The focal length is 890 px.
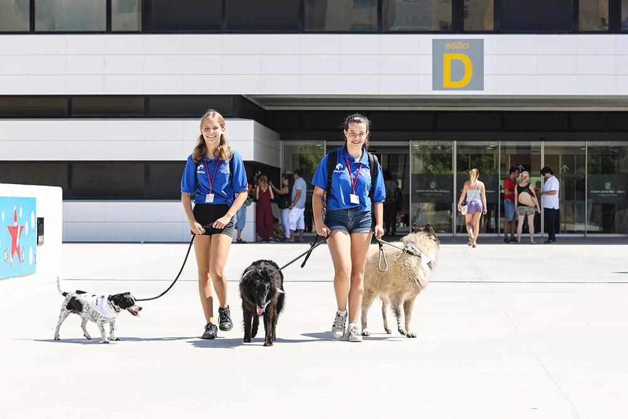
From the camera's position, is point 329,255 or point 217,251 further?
point 329,255

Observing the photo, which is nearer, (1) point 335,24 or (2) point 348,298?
(2) point 348,298

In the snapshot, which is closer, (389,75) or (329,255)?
(329,255)

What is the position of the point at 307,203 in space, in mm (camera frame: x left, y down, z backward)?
(198, -188, -26672)

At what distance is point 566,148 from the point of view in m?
26.7

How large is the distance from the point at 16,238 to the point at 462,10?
1565cm

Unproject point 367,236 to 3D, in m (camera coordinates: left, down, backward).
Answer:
(-0.46, 0.23, -7.64)

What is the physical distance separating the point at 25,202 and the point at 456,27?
588 inches

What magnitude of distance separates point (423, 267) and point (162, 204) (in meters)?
16.4

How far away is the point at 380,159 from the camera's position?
88.4 feet

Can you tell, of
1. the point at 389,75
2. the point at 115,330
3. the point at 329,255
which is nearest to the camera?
the point at 115,330

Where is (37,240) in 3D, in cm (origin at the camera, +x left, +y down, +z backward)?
(364, 41, -1171)

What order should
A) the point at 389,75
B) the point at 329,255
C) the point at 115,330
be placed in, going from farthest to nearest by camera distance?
the point at 389,75 → the point at 329,255 → the point at 115,330

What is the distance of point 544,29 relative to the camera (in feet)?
77.1

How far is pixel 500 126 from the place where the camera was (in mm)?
26531

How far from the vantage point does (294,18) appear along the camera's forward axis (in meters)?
23.4

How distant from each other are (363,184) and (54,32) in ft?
60.0

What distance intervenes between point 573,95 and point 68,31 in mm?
13516

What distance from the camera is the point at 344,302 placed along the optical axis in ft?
25.1

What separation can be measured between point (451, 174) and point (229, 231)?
19498 millimetres

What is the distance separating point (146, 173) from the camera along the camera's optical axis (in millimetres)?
23625

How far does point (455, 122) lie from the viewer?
26641 mm

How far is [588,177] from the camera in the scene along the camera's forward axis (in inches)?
1048
